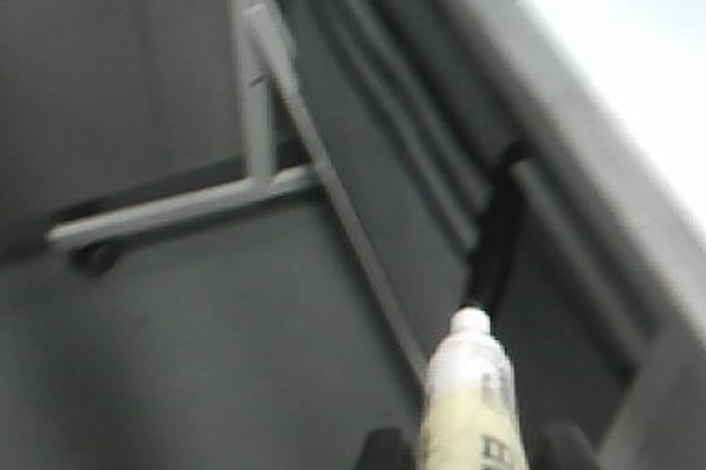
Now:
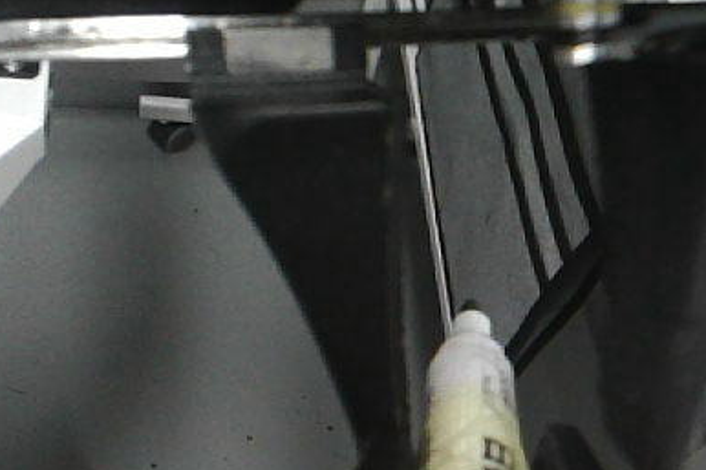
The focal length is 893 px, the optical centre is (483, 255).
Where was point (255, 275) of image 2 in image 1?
[218, 370]
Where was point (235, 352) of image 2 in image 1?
[221, 451]
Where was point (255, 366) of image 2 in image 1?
[246, 458]
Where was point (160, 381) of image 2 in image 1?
out of view
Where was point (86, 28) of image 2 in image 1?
moved
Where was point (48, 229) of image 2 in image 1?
out of view
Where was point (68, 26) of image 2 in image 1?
moved
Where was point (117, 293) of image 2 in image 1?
[87, 433]
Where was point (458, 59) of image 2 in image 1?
[326, 86]
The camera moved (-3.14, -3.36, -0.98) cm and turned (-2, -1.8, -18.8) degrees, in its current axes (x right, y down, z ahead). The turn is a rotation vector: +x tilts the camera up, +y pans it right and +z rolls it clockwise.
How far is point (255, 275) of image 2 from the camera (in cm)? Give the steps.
Match in image 1: (218, 370)
Lens distortion: small
With the camera's turn undone = (218, 370) rotated by (2, 1.8, 18.8) degrees = (231, 252)
Shift in x = 231 − 255 = -24 px
Pixels from centre = 231 − 483 = -252 px
Depth = (focal length × move right − pixels from centre × move ahead) ÷ shift = (893 × (-3.14) − (-252) × (-0.98)) ÷ (-24) = (-2804.02 − 246.96) ÷ (-24) = -3050.98 ÷ (-24) = 127.1 cm
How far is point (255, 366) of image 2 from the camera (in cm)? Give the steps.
Match in image 1: (246, 458)
Lens distortion: small
With the camera's turn undone = (246, 458) rotated by (2, 1.8, 18.8) degrees = (230, 343)
Shift in x = 230 − 255 = -25 px
Pixels from centre = 230 − 483 = -253 px
Depth = (focal length × move right − pixels from centre × move ahead) ÷ shift = (893 × (-3.14) − (-253) × (-0.98)) ÷ (-25) = (-2804.02 − 247.94) ÷ (-25) = -3051.96 ÷ (-25) = 122.1 cm
